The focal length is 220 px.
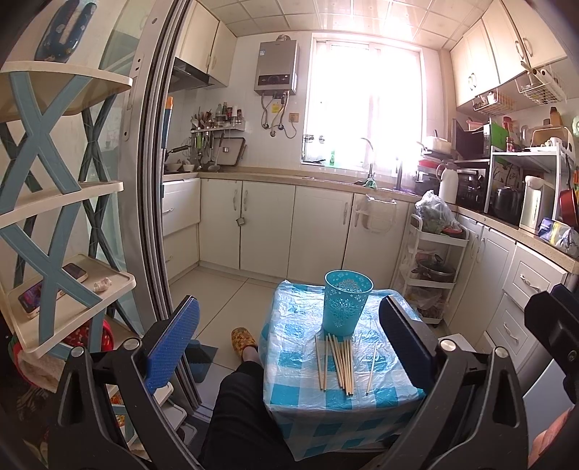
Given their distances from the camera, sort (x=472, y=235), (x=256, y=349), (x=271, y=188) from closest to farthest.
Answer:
(x=256, y=349)
(x=472, y=235)
(x=271, y=188)

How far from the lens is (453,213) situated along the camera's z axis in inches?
47.02

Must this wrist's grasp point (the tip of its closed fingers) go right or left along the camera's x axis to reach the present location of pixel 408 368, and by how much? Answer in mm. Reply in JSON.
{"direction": "right", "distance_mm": 51}

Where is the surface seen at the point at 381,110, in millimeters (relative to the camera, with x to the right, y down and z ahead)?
(852, -1129, 1663)

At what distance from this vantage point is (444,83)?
1.27m

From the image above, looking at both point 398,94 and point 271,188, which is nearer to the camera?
point 271,188

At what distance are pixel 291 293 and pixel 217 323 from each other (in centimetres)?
63.8

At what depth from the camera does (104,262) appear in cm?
33.5

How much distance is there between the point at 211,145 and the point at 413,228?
1777mm

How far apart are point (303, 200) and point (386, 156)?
97.6 cm

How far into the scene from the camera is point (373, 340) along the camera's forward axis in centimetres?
55.5

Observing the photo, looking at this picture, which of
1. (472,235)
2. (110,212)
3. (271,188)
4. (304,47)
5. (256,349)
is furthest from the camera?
(304,47)

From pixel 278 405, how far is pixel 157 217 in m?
0.47

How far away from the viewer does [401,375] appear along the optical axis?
410 millimetres

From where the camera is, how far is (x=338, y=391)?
1.265 feet

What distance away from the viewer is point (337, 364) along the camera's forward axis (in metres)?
0.47

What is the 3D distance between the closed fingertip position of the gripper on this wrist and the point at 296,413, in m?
0.38

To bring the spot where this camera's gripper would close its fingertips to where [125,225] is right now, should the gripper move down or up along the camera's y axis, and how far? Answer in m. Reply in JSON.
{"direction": "up", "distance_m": 0.055}

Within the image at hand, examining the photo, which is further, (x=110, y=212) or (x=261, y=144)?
(x=261, y=144)

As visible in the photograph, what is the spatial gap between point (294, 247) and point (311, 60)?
171.2cm

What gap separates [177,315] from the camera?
0.291 ft

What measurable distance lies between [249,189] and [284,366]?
121.1cm

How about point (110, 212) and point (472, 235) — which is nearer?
point (110, 212)

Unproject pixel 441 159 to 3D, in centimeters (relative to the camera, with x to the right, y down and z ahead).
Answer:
(118.0, -58.6, 134.5)

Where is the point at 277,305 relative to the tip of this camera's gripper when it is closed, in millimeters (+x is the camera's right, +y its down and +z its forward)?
(-34, 192, 566)

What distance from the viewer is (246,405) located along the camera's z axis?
0.35m

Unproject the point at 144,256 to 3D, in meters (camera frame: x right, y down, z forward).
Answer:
(-0.310, 0.045, 0.408)
